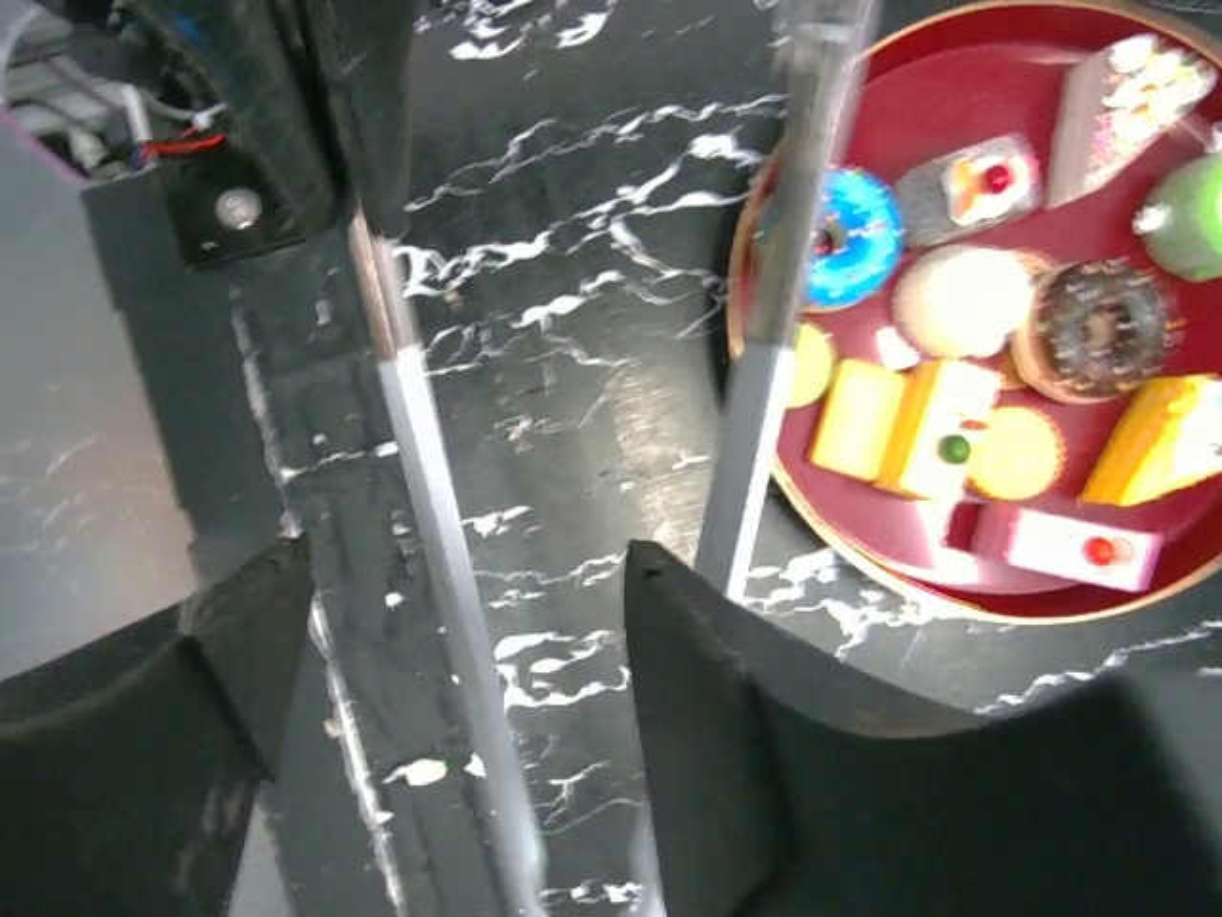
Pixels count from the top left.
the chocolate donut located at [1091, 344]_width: 65 mm.
